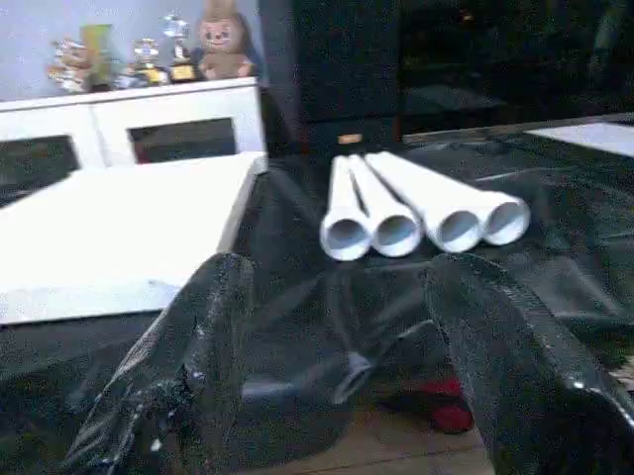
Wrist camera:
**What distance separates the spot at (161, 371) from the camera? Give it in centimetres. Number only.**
5.8

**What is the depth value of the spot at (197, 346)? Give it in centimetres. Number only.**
6.3

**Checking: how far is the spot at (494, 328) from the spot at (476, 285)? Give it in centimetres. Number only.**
1.0

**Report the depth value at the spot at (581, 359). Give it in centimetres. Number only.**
6.1

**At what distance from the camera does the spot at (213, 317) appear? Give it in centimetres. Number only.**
7.0

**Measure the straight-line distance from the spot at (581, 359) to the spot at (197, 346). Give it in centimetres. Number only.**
6.1

